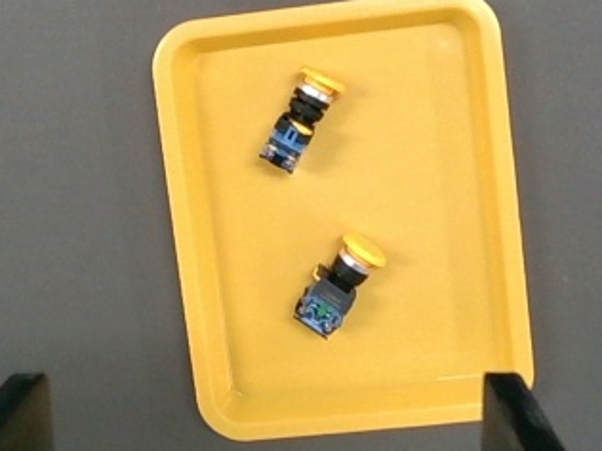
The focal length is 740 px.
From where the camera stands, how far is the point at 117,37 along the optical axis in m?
0.585

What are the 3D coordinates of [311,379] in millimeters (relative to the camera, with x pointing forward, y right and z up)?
(627, 9, -126)

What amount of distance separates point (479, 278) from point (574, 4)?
0.229 meters

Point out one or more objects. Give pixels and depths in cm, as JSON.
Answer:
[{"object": "yellow tray", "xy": [427, 156], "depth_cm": 58.5}, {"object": "yellow buttons", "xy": [300, 124], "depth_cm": 55.2}]

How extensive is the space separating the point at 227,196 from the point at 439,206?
0.170 metres

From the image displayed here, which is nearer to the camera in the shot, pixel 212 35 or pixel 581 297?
pixel 212 35

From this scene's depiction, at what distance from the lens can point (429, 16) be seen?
55.5cm

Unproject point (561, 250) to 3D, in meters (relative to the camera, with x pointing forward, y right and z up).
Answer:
(0.595, 0.208, -0.019)

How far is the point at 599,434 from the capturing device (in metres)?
0.622

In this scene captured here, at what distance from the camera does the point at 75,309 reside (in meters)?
0.631

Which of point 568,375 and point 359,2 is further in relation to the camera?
point 568,375

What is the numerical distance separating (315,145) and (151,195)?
0.141 m

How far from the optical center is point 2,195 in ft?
2.024

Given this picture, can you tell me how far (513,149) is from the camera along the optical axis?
0.581 meters

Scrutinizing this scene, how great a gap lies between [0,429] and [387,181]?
0.481 meters

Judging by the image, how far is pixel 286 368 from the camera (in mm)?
627

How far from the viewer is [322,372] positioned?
625mm

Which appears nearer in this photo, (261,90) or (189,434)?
(261,90)
